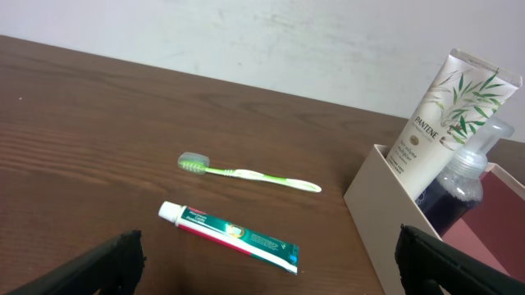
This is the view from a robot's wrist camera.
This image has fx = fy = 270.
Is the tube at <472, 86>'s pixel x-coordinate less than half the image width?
no
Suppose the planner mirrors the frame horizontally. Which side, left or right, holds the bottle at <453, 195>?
left
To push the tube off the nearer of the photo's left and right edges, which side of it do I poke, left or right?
left
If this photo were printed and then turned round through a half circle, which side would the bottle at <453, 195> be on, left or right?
left
